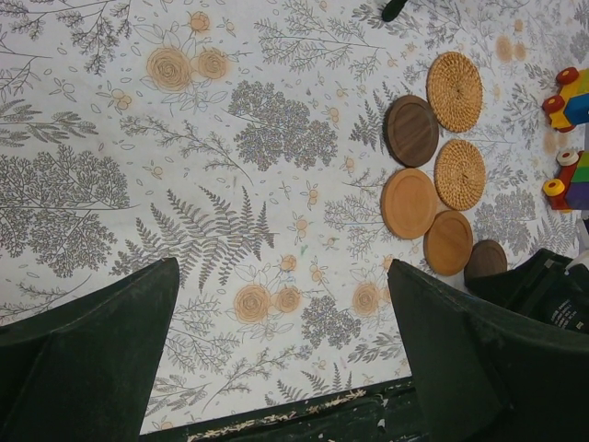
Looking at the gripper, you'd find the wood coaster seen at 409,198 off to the right in this shot.
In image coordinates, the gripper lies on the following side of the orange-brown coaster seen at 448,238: left.
